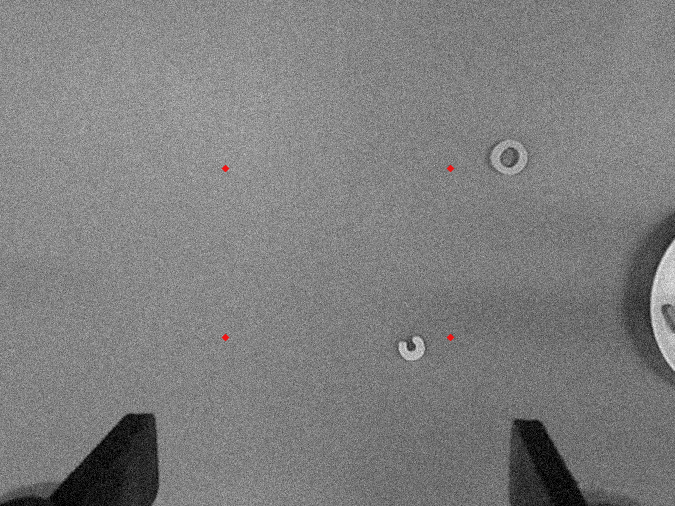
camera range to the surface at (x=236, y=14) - 54.7 cm
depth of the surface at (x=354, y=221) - 57.0 cm
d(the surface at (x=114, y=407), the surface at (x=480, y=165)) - 43.0 cm
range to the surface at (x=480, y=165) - 55.3 cm
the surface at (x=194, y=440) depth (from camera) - 61.7 cm
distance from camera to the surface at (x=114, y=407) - 61.7 cm
